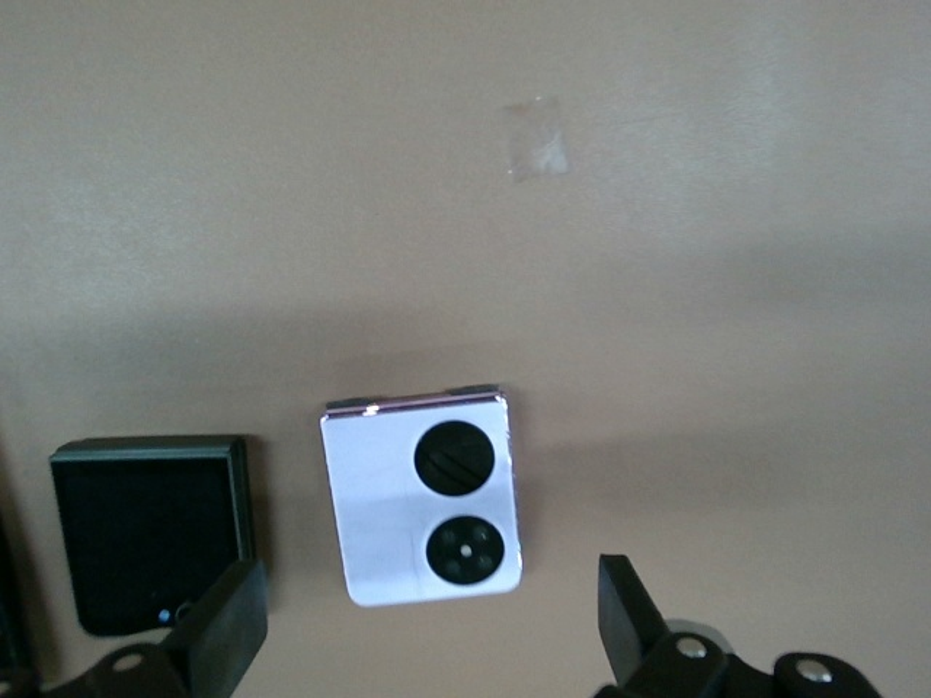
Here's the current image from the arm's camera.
If a scanner swept across the photo starting from its right edge, which would it reach first, the small black flip phone near x=147, y=532 or the pale-lilac flip phone near x=422, y=496?
The pale-lilac flip phone.
In which direction, left or right, would the small black flip phone near x=147, y=532 travel across the frame if it were taken away from the middle?
Left.
